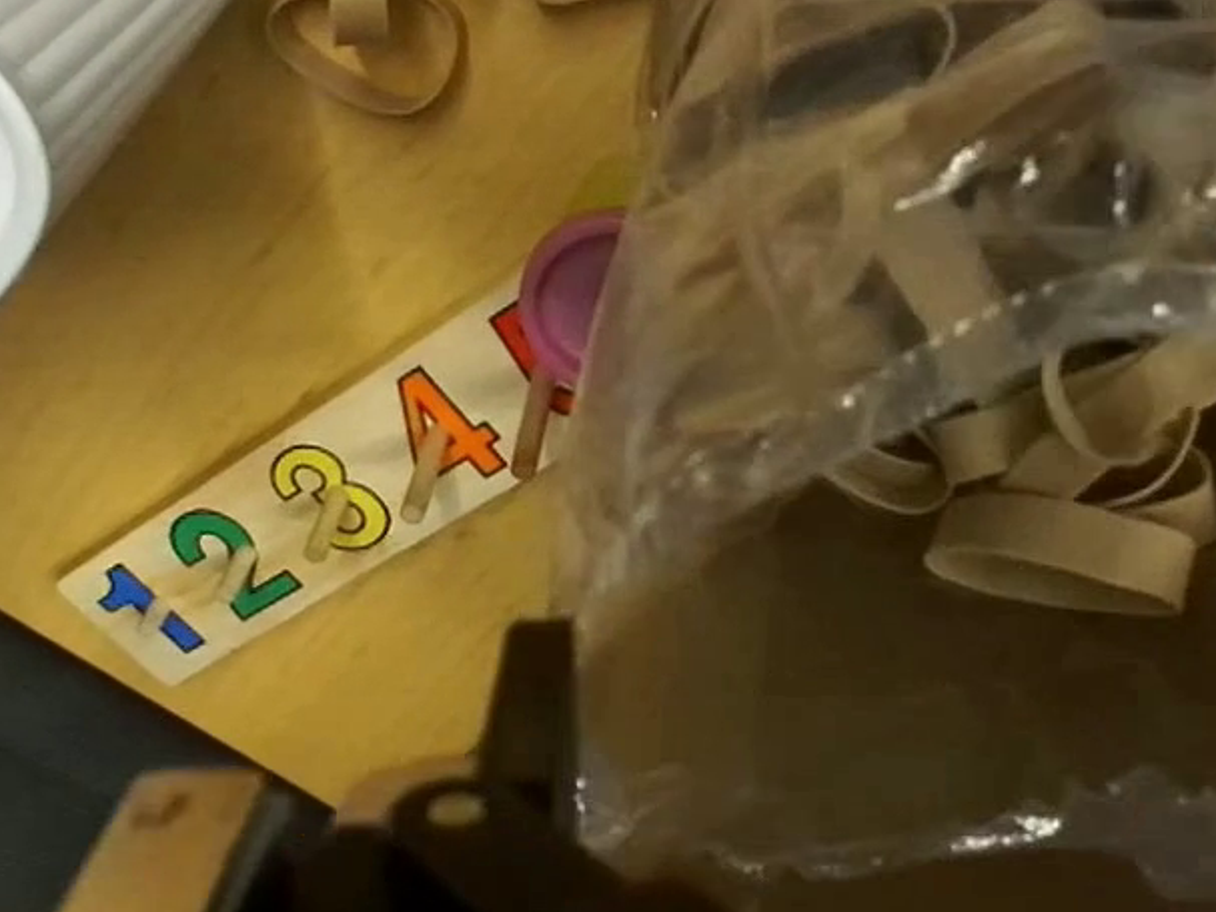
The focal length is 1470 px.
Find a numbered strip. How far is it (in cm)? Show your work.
Position in the image: (203, 576)
Endpoints: (285, 432), (374, 568)
Size in the image = sqrt((374 - 285)^2 + (568 - 432)^2) = 163 px
Physical size: about 5.2 cm
Distance = focal length * physical size / size in the image = 1470 * 5.2 / 163 = 46.9 cm
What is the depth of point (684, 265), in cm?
18.2
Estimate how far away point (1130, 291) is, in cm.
16.0
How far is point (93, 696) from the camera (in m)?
0.503
